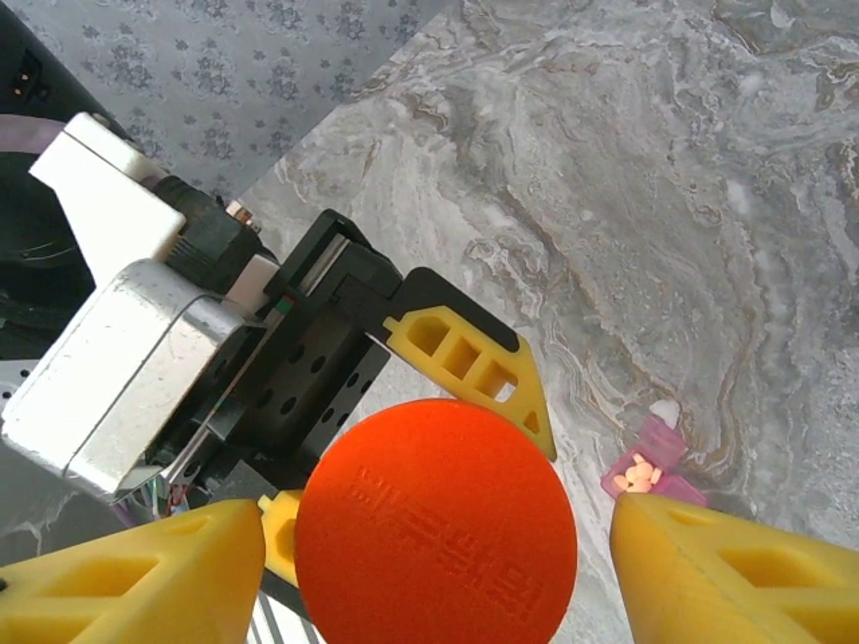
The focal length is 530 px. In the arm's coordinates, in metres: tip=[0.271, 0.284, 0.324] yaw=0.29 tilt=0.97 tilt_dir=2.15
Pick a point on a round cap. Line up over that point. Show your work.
Round cap: at (436, 530)
Spot straight below the gripper: (437, 521)
Error right in the image ~ 0.001 m
Error up in the image ~ -0.002 m
Image right, in the arm's axes = (cos(yaw), sin(yaw)) = (cos(0.29), sin(0.29)) = (0.958, 0.286)
Image up, in the arm's axes = (-sin(yaw), cos(yaw)) = (-0.286, 0.958)
Move = error right * image right + error up * image up = 0.001 * (0.958, 0.286) + (-0.002) * (-0.286, 0.958) = (0.002, -0.002) m
Target = tip + move = (0.271, 0.284) + (0.002, -0.002) = (0.273, 0.282) m
Length of the move = sqrt(0.002**2 + (-0.002)**2) = 0.003 m
Lined up before the move (within 0.02 m)? 0.003 < 0.02, so yes
